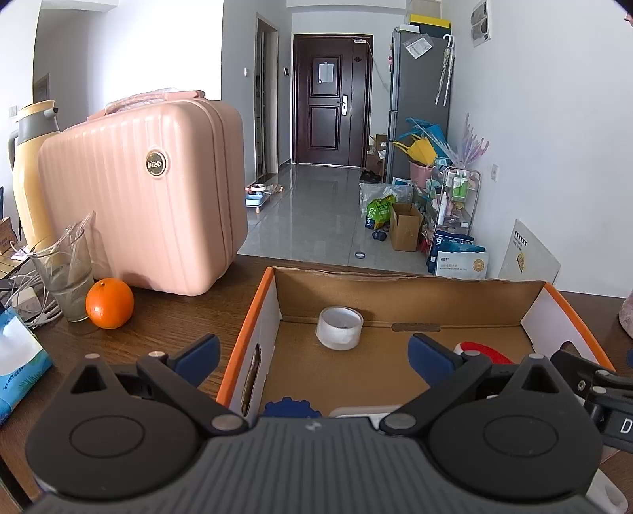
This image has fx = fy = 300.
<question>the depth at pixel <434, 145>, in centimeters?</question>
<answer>Approximately 211.5 centimeters</answer>
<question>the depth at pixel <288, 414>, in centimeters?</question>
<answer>Approximately 20.7 centimeters</answer>
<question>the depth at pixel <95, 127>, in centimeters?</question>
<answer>Approximately 23.8 centimeters</answer>
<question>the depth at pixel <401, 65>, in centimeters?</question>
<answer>Approximately 216.8 centimeters</answer>
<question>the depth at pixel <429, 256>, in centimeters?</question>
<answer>Approximately 185.7 centimeters</answer>
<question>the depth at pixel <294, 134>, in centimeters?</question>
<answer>Approximately 431.4 centimeters</answer>
